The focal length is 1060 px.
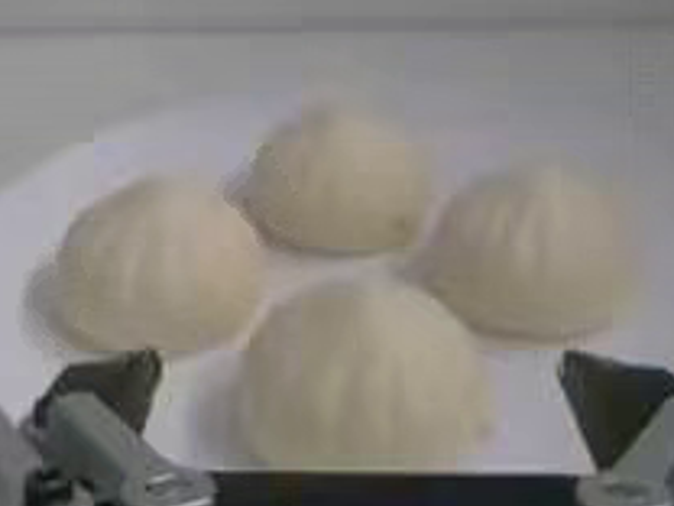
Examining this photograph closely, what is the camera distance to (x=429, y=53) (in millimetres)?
663

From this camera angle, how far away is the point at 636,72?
66.1 centimetres

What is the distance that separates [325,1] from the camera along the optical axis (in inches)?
25.38

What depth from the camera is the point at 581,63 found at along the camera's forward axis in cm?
66.4

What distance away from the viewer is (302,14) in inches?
25.54

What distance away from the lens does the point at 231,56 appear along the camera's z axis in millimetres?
662

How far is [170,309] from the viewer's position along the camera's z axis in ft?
1.250

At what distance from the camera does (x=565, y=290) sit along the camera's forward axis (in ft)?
1.258

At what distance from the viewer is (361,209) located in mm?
436
